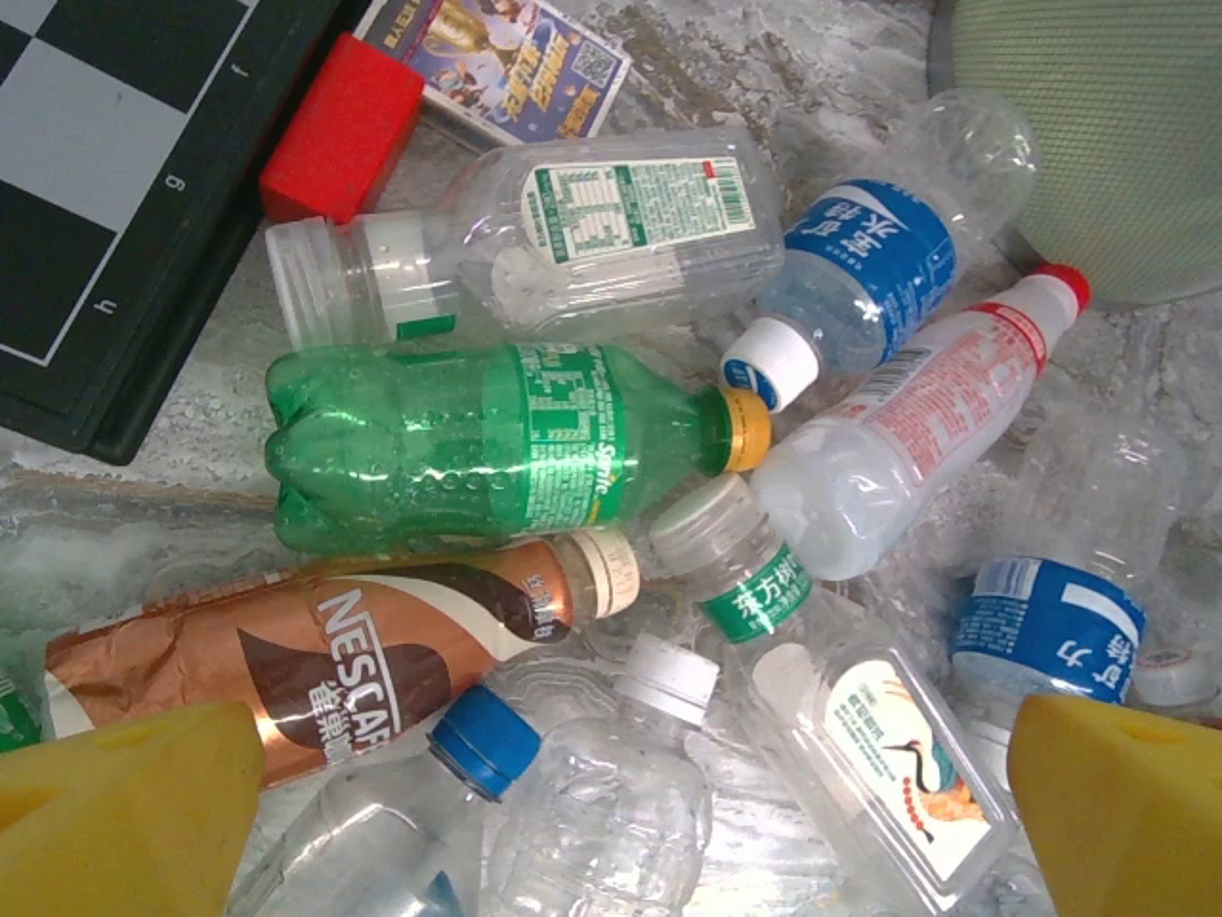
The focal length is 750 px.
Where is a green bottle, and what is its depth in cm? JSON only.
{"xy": [480, 451], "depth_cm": 21.5}
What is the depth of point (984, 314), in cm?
31.1
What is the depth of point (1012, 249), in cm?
36.7
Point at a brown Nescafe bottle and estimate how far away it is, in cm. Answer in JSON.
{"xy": [325, 648], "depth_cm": 19.6}
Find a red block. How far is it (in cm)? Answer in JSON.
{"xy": [338, 123], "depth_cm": 23.6}
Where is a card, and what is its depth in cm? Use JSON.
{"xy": [508, 48], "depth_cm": 27.1}
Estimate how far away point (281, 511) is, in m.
0.21
